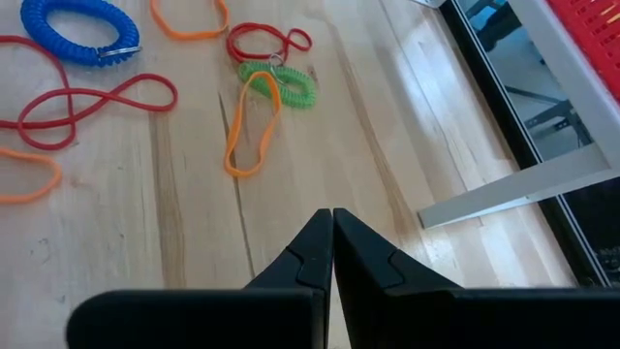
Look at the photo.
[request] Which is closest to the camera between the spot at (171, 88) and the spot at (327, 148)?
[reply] the spot at (171, 88)
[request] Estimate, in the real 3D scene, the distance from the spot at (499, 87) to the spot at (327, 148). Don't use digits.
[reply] thirty centimetres
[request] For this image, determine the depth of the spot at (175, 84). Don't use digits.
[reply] twenty centimetres
